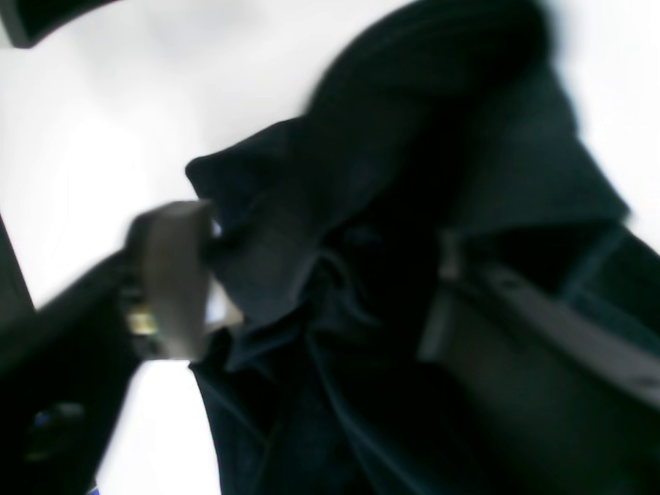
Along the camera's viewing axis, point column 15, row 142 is 10.0 inches out.
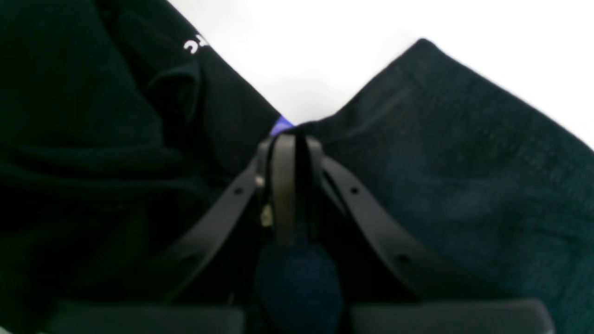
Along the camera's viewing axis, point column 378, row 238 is 2.5 inches out.
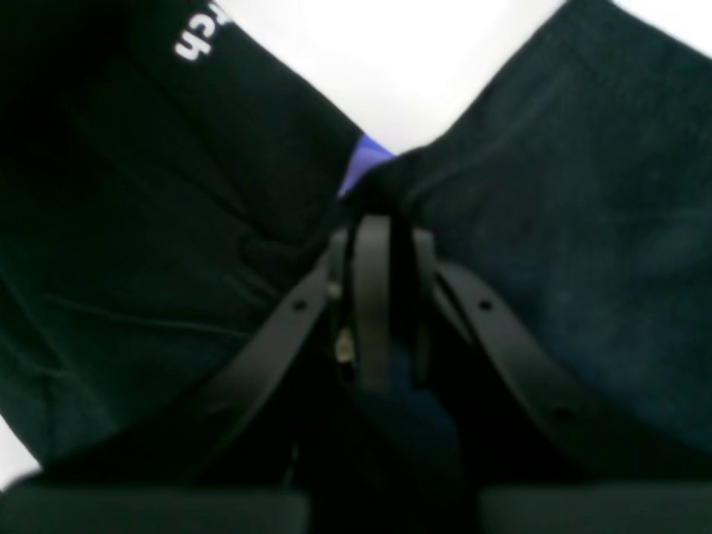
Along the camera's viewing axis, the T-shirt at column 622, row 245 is 5.4 inches out.
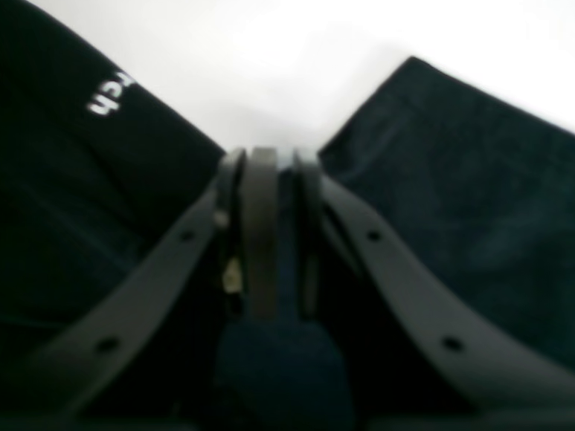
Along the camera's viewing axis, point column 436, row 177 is 7.6 inches out.
